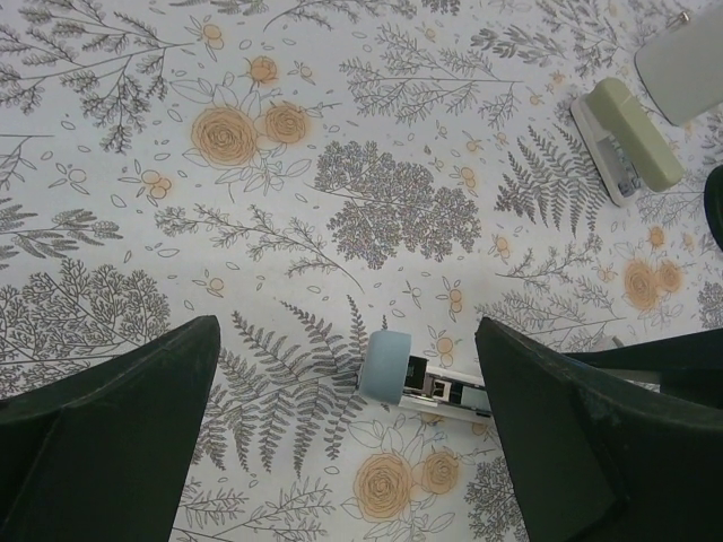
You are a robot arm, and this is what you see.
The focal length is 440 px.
Operator: Give the depth of the stapler at (x=630, y=153) relative to the camera.
Robot: 35.9 cm
Operator: What is the longest measurement of the stapler at (x=630, y=153)?
Robot: 9.5 cm
